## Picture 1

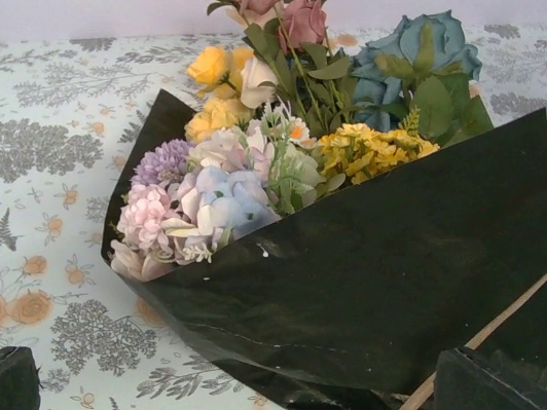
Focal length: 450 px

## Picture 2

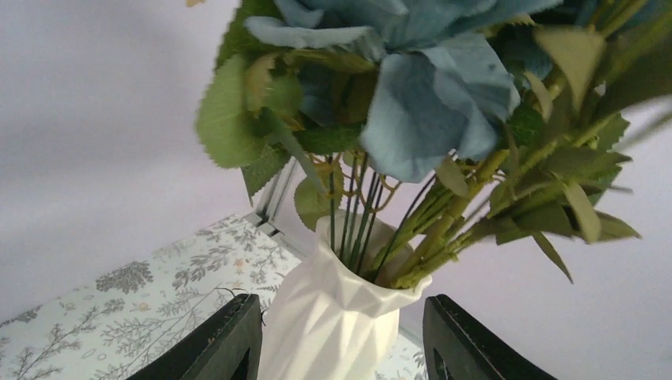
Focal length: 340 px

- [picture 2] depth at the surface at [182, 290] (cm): 40
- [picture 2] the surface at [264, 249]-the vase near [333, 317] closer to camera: vase near [333, 317]
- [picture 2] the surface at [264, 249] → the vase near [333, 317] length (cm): 35
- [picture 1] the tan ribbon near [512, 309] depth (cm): 25
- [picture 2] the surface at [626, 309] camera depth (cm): 42
